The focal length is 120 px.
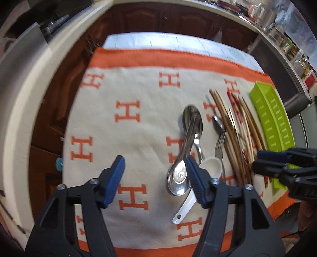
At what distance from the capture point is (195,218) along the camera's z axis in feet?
0.48

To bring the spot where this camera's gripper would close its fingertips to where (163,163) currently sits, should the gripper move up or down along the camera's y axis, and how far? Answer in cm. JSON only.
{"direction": "down", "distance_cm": 2.6}

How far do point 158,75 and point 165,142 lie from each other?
0.473 ft

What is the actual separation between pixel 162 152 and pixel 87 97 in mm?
175

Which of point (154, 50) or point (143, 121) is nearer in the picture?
point (143, 121)

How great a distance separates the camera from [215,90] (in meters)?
0.24

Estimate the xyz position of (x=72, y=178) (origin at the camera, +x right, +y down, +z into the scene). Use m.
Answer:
(-0.138, 0.090, 0.154)

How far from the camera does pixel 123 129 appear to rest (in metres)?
0.20

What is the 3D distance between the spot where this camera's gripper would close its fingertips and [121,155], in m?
0.07

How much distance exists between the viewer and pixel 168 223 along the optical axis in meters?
0.14

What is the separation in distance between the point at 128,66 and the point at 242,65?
0.38m

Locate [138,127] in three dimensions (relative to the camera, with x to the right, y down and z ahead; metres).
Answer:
(-0.028, 0.006, 0.198)

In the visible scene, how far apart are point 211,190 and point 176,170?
11.4 centimetres

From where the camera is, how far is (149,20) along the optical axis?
55.2 centimetres

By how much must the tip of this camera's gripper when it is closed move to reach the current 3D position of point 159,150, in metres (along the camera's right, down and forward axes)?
(0.006, 0.006, 0.057)

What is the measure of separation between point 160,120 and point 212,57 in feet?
0.88

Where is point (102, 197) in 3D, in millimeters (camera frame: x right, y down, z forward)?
(-34, 47, 62)

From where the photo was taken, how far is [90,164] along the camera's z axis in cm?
16.8

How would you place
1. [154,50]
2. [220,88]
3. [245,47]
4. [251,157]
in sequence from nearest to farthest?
[251,157] < [220,88] < [154,50] < [245,47]

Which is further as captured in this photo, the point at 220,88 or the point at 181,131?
the point at 220,88

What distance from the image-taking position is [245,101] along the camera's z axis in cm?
23.8

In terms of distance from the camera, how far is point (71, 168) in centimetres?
16.0

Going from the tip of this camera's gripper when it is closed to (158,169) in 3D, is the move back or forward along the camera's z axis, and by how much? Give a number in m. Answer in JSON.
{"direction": "forward", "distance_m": 0.046}

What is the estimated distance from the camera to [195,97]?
23.1cm

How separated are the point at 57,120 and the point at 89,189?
25.8cm

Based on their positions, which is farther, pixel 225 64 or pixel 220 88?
pixel 225 64

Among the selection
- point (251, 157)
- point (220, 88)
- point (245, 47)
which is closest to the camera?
point (251, 157)
